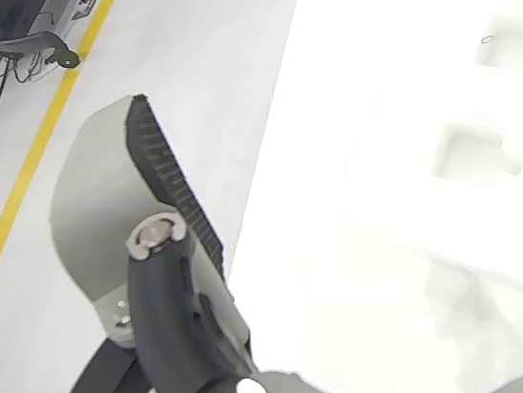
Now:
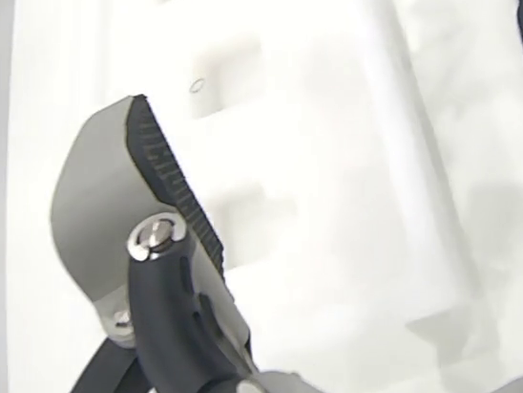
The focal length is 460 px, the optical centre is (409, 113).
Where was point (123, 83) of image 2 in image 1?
out of view
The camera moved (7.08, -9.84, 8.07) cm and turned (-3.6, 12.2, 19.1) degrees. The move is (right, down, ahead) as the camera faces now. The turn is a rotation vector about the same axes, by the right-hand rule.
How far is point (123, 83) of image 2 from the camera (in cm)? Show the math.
In image 1: out of view, so can't triangulate
Depth ≈ 29.6 cm
